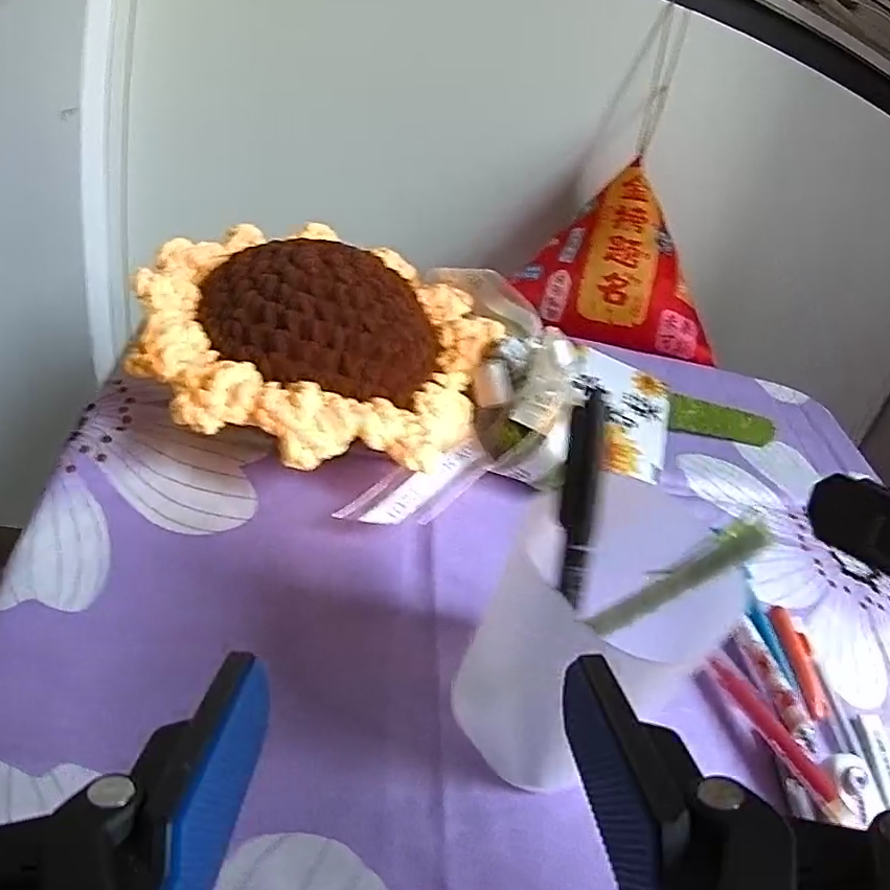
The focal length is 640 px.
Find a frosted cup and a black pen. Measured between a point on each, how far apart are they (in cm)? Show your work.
Frosted cup: at (505, 692), depth ≈ 19.8 cm
Black pen: at (580, 480), depth ≈ 16.5 cm
Difference across the image ≈ 6.8 cm
Depth difference = 19.8 - 16.5 = 3.3 cm
Straight-line distance = √(difference across the image² + depth difference²) = √(6.8² + 3.3²) = 7.6 cm
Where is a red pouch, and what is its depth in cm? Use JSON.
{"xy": [605, 282], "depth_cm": 52.9}
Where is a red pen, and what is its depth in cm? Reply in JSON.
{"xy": [737, 688], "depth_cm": 25.9}
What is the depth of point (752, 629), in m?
0.286
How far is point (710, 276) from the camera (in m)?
0.667
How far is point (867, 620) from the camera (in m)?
0.324
